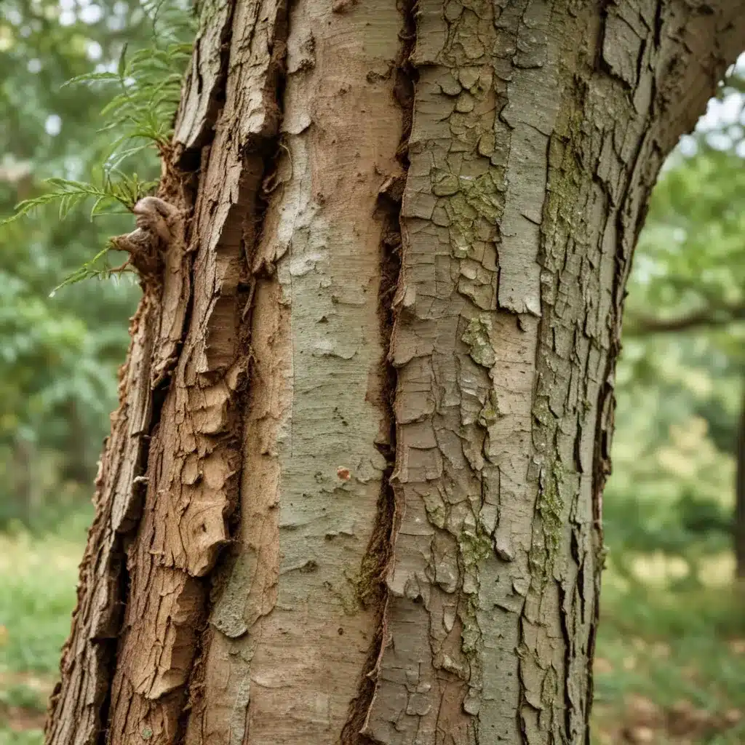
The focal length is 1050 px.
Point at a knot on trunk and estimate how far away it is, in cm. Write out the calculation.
Pixel: (149, 238)
Edge pixels: (141, 279), (158, 197)
Apparent size = √((158 - 141)² + (279 - 197)²) = 84 px
Actual size ≈ 8.5 cm
Distance from the camera = focal length × actual size / apparent size = 1050 × 8.5 / 84 = 106.2 cm
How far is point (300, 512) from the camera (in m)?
0.97
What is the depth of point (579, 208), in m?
1.02
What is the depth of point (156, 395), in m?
1.05
